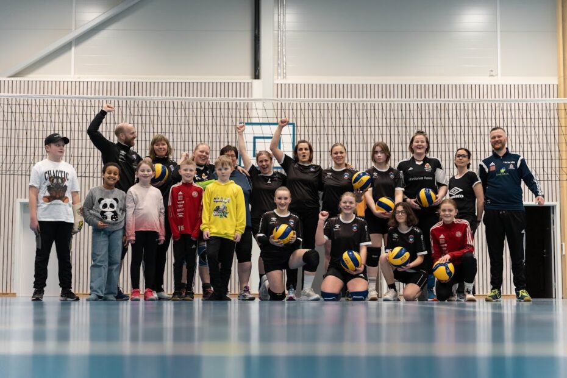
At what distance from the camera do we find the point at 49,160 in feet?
21.9

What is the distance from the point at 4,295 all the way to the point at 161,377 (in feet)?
43.4

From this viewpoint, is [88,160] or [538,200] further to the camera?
[88,160]

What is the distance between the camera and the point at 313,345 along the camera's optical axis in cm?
218

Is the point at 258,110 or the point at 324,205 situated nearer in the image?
the point at 324,205

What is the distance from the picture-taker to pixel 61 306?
5.24 m

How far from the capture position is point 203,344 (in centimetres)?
220

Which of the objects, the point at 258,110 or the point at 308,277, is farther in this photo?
the point at 258,110

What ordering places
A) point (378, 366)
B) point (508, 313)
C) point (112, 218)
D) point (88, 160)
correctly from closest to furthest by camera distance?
1. point (378, 366)
2. point (508, 313)
3. point (112, 218)
4. point (88, 160)

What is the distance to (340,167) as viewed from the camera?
7.37 metres

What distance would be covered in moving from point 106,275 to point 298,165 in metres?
2.57

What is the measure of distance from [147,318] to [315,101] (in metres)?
6.59

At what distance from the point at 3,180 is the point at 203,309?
11125 mm

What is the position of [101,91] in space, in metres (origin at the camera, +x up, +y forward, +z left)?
(2.29, 14.22, 4.26)

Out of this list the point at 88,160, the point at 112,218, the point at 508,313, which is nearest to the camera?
the point at 508,313

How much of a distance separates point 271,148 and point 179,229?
154 centimetres

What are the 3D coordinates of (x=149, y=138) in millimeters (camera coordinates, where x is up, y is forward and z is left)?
(1130, 13477, 2969)

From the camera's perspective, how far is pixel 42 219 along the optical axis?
6430 millimetres

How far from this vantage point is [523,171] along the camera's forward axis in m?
6.98

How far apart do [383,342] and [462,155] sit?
538 centimetres

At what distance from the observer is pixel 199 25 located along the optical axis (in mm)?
14375

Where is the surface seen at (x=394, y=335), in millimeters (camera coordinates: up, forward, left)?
(-621, 2584, -471)

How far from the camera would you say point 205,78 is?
14.2m
